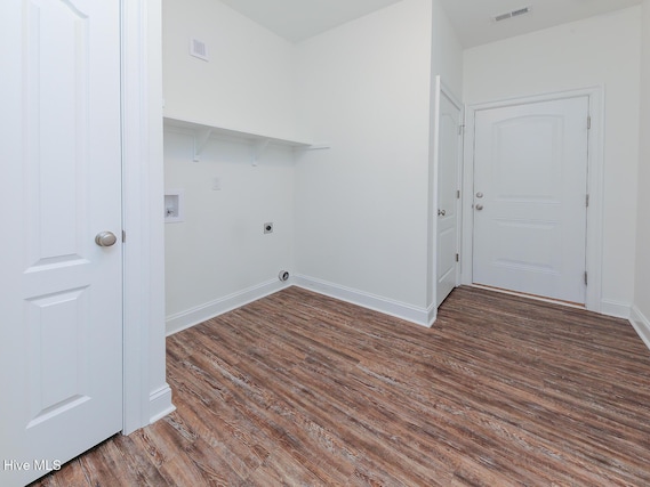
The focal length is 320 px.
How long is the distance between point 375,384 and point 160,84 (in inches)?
75.6

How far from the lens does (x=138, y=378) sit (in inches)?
57.3

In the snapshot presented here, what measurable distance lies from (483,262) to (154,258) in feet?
11.0

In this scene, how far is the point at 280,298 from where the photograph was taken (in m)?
3.22

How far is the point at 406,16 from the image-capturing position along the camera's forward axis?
2.58m

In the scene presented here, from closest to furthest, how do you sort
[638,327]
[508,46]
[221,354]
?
[221,354] < [638,327] < [508,46]

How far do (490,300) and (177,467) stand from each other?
9.91 ft

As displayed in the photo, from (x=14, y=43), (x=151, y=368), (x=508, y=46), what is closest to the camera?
(x=14, y=43)

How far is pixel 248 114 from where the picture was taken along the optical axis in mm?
2910

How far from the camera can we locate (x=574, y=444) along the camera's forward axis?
142 cm

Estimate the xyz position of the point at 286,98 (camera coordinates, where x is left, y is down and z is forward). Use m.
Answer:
(0.41, -1.53, 3.34)

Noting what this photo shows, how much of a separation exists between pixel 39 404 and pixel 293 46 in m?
3.54

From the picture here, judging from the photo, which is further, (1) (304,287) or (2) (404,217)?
(1) (304,287)

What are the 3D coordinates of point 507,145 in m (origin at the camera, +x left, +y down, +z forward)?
(-1.91, -1.03, 3.33)

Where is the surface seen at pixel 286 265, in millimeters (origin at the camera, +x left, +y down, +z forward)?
(437, 242, 3544)

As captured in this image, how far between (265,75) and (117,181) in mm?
2238

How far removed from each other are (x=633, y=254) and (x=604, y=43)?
1.86 m

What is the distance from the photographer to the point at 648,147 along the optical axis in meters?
2.47

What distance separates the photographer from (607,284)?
2.91 m

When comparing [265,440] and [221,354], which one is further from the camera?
[221,354]

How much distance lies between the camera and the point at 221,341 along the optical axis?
2322 mm

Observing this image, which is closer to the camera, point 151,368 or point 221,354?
point 151,368

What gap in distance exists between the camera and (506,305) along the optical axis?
3.12 metres
